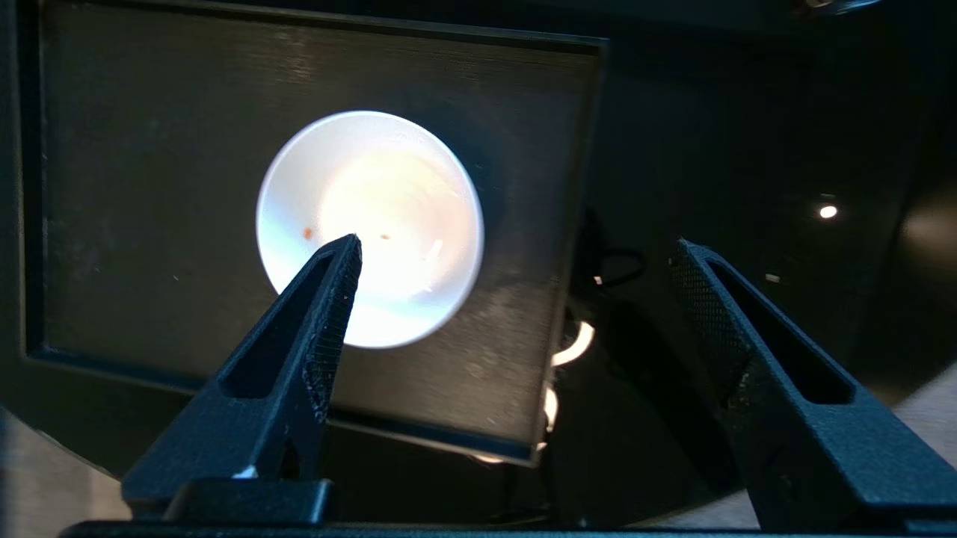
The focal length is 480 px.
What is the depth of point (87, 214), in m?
0.337
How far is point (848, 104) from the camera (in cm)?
25.9
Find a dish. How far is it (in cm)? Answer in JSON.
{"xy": [370, 223], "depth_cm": 29.3}
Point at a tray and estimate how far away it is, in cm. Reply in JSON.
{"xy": [149, 150], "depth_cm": 32.3}
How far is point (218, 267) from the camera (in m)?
0.326
